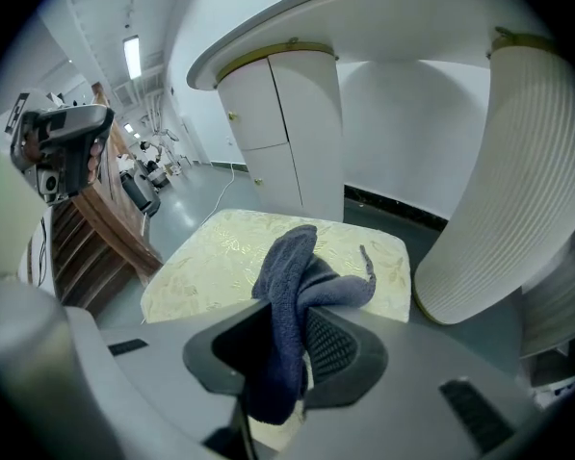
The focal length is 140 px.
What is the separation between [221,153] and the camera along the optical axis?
193.2cm

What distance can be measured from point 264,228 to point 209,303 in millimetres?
120

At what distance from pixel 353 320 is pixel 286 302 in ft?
0.15

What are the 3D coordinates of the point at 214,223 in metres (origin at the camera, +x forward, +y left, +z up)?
(0.249, 0.133, 0.011)

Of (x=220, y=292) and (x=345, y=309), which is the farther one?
(x=220, y=292)

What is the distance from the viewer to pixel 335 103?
0.35 metres

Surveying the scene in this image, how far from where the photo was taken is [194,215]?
1.27 metres

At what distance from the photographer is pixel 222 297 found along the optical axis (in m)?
0.14

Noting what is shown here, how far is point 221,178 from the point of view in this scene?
5.966 ft

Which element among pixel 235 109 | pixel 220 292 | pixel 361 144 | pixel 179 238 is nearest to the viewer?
pixel 220 292

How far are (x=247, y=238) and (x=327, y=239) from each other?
0.359ft

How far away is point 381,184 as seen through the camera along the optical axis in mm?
691

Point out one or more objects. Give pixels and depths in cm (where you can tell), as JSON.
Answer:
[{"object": "dark blue cloth", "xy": [298, 287], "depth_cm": 9.9}, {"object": "pale yellow cushioned seat", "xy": [226, 258], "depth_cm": 18.2}, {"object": "ribbed white pedestal", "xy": [495, 207]}]

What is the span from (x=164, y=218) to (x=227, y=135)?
4.081ft

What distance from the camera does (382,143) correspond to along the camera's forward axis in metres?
0.56

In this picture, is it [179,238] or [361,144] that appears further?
[179,238]

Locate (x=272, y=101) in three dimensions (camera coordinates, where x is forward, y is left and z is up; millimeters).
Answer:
(292, 37, 318)

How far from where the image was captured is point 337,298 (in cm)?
9.2
